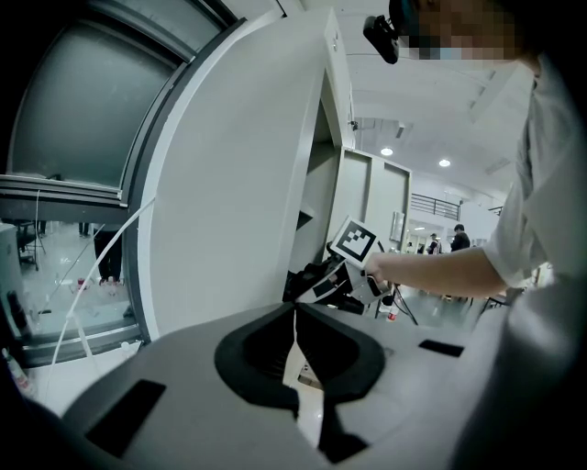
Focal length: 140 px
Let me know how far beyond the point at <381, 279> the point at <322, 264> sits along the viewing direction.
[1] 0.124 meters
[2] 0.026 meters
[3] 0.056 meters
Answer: [3] 0.056 meters
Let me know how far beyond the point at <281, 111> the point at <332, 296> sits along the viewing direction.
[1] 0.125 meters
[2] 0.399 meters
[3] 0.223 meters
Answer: [1] 0.125 meters
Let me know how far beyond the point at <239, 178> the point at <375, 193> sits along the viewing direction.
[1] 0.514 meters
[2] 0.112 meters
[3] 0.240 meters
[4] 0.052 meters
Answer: [3] 0.240 meters
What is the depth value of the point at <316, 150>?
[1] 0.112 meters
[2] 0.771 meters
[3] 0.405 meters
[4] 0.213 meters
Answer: [3] 0.405 meters
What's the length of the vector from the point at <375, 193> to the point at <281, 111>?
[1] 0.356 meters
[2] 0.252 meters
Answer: [1] 0.356 meters
